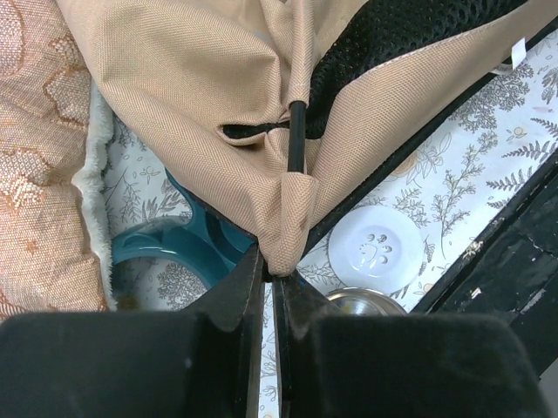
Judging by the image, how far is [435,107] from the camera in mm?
140

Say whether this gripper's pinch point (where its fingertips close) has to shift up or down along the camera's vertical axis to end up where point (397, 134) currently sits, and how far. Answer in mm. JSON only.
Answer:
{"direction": "up", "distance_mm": 49}

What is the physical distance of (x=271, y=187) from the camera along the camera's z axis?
0.391 ft

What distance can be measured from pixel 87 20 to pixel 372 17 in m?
0.126

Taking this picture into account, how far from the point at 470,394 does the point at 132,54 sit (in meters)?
0.172

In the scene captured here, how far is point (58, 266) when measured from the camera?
10.29 inches

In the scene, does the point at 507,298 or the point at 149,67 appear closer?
the point at 149,67

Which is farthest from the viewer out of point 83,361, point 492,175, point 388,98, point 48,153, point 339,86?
point 492,175

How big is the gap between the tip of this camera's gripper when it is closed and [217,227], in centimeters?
19.3

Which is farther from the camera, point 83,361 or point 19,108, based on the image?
point 19,108

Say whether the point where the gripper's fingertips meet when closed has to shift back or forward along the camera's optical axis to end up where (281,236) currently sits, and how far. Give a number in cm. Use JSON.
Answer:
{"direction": "back", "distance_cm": 3.9}

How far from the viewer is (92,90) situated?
303 millimetres

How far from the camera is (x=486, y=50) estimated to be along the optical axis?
0.137 m

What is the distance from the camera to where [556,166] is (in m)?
0.327

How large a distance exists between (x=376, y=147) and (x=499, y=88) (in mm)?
272

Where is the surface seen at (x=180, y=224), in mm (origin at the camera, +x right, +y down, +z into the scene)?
(-90, 12, 336)

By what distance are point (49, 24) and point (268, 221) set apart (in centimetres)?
28.3

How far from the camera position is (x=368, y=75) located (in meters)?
0.131

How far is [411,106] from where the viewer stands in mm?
132

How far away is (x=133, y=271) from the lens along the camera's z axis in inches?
14.65

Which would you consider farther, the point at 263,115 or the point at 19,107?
the point at 19,107

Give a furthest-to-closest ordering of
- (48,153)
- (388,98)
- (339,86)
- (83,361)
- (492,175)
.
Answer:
(492,175) → (48,153) → (339,86) → (388,98) → (83,361)

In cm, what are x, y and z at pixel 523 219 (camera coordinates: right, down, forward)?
(24.7, 0.8, 33.3)

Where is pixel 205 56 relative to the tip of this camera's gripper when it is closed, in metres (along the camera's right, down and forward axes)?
(-0.029, -0.089, 0.006)

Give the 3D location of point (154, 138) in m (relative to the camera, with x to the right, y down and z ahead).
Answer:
(-0.048, -0.030, 0.140)

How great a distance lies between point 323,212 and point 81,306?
0.226 metres

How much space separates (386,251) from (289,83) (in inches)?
9.41
